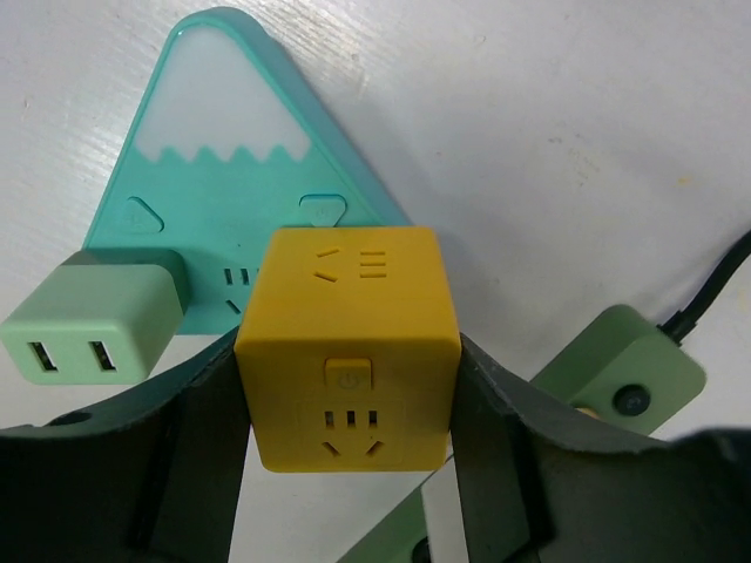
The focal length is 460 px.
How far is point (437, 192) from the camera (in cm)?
19.9
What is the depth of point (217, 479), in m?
0.11
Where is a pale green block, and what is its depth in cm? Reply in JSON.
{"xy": [88, 323], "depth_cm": 13.7}
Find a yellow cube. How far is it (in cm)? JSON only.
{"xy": [346, 318], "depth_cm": 12.6}
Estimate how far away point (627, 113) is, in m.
0.19
